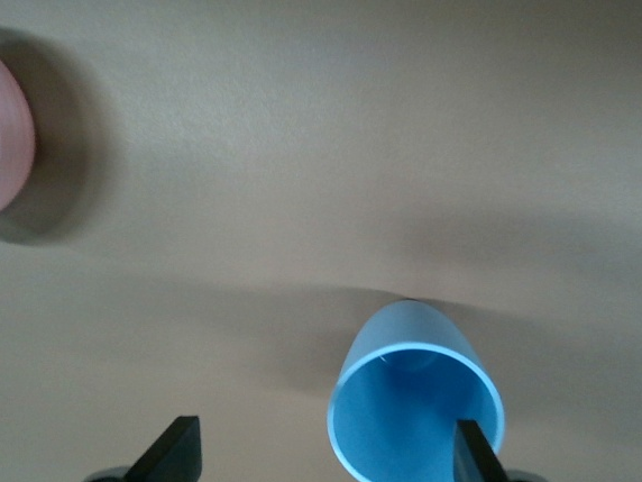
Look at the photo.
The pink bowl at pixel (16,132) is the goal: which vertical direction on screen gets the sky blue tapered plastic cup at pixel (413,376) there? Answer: Up.
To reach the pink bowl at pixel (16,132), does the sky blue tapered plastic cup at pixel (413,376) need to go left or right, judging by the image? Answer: Left.
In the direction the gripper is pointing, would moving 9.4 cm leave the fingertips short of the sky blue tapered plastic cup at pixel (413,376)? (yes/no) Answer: Yes.
